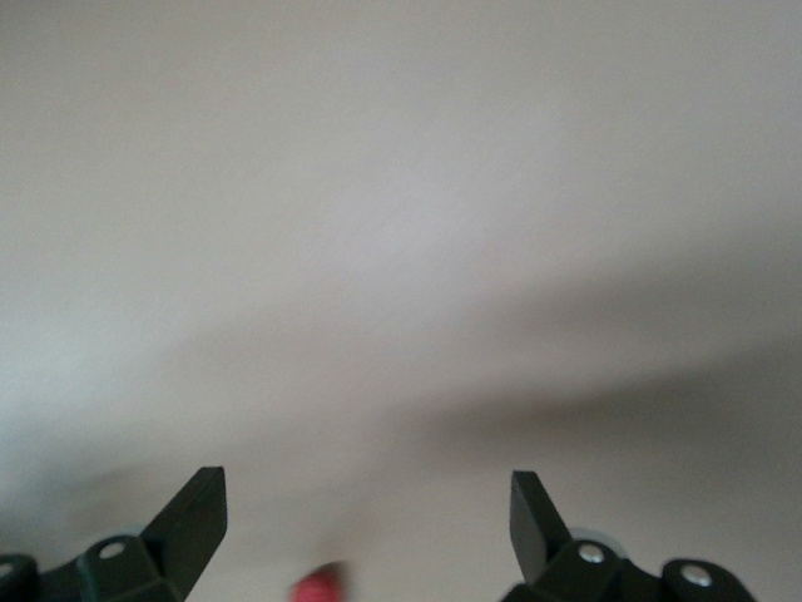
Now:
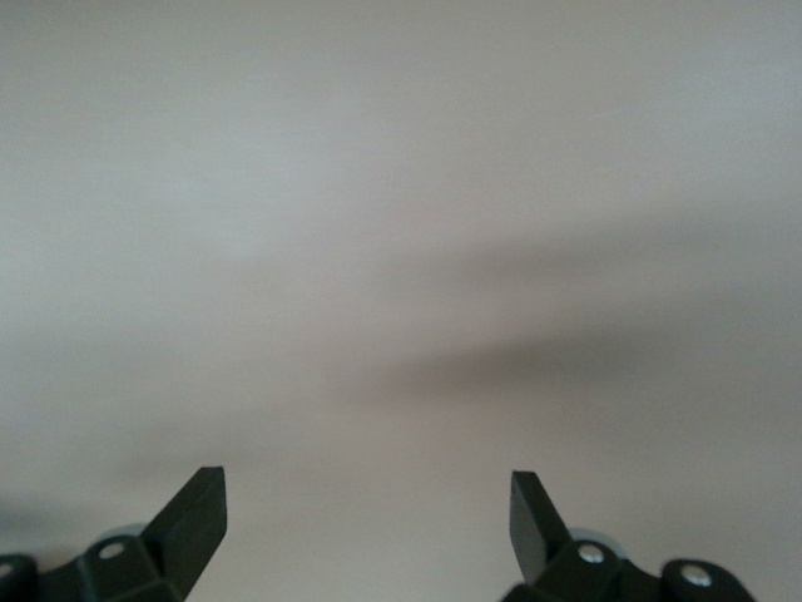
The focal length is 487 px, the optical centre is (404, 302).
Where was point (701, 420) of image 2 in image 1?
out of view
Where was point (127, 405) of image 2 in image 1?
[422, 332]
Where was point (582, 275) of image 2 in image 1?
out of view
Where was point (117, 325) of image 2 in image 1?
[402, 221]
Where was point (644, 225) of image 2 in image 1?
out of view
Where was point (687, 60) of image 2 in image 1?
out of view
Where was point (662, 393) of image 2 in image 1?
out of view
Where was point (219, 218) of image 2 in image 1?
[534, 36]
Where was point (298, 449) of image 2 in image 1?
[687, 359]
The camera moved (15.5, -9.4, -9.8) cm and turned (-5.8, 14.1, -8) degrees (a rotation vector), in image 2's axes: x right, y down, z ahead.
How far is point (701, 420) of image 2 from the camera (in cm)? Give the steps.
In image 1: out of view, so can't triangulate
Estimated depth ≈ 34.5 cm
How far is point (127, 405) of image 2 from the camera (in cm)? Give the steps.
In image 1: (422, 332)
Lens distortion: small
Without the rotation = (422, 332) rotated by (5.8, -14.1, 8) degrees = (300, 276)
Shift in x = 300 - 127 = 173 px
Pixels from centre = 300 - 404 = -104 px
Depth = (focal length × move right - pixels from centre × move ahead) / shift = (487 × 15.5 - (-104) × (-9.8)) / 173 = (7548.5 - 1019.2) / 173 = 6529.3 / 173 = 37.7 cm
